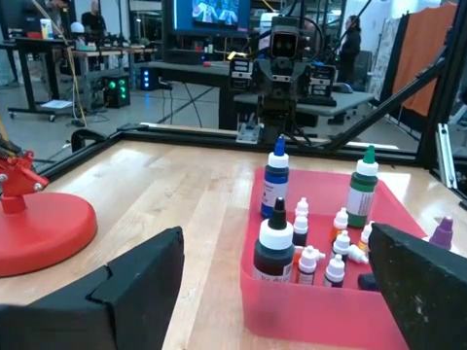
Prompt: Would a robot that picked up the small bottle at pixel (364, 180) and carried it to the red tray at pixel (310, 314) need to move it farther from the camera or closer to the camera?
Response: closer

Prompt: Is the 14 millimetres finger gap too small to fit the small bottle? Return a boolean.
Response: true

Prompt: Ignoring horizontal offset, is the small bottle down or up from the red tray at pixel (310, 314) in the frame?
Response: up

